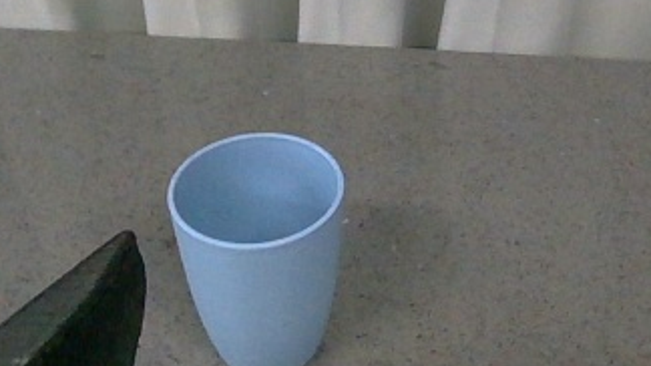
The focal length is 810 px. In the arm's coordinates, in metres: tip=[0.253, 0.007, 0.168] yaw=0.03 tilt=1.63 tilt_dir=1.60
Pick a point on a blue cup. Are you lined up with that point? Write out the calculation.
Blue cup: at (256, 200)
Spot straight below the gripper: below the image
Error right in the image: about -0.075 m
Error up in the image: about 0.259 m
Image right, in the arm's axes = (cos(yaw), sin(yaw)) = (cos(0.03), sin(0.03)) = (1.000, 0.030)
Image up, in the arm's axes = (-sin(yaw), cos(yaw)) = (-0.030, 1.000)
Move = error right * image right + error up * image up = -0.075 * (1.000, 0.030) + 0.259 * (-0.030, 1.000) = (-0.083, 0.257) m
Goal = tip + move = (0.253, 0.007) + (-0.083, 0.257) = (0.170, 0.264) m
Length of the move = sqrt((-0.083)^2 + 0.257^2) = 0.270 m
Lined up (within 0.02 m)? 0.270 >= 0.02, so no
